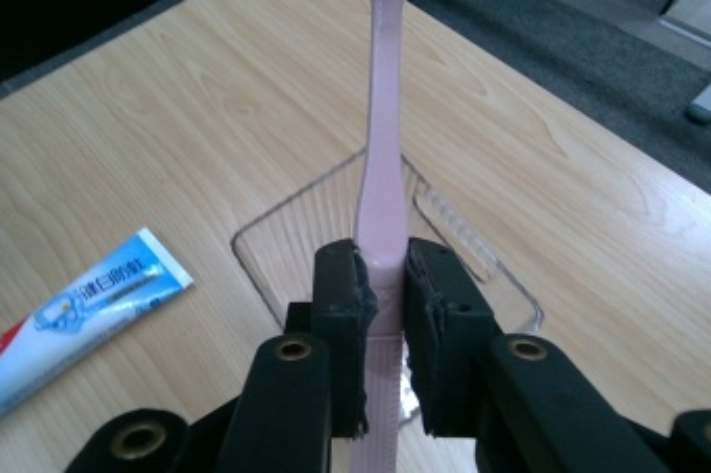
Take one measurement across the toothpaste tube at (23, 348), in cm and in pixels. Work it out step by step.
Physical size ≈ 3.9 cm
Edge pixels: (10, 329), (47, 382)
Apparent size = sqrt((47 - 10)^2 + (382 - 329)^2) = 65 px
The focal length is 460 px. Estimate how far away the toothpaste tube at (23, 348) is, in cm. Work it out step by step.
Depth = focal length * physical size / apparent size = 460 * 3.9 / 65 = 27.6 cm
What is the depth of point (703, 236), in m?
0.313
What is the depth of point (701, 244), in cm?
31.0
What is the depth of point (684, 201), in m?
0.326
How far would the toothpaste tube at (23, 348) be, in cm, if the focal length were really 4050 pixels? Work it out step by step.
Depth = focal length * physical size / apparent size = 4050 * 3.9 / 65 = 243.0 cm
